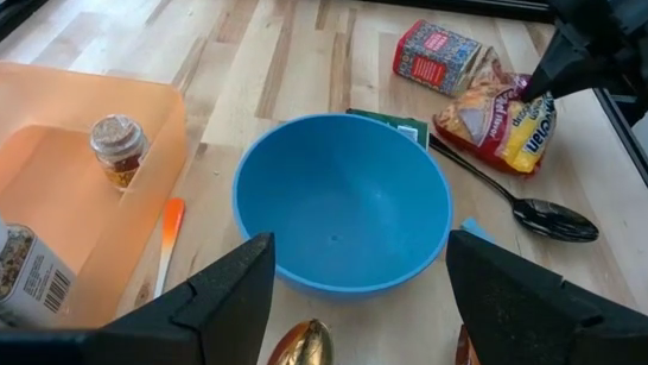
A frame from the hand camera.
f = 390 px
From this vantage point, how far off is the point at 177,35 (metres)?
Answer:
around 0.483 m
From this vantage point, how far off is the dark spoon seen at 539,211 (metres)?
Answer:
around 0.332 m
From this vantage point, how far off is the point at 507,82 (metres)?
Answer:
around 0.382 m
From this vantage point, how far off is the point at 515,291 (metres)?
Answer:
around 0.074 m
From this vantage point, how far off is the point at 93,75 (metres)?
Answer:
around 0.322 m
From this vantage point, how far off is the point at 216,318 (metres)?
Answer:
around 0.065 m
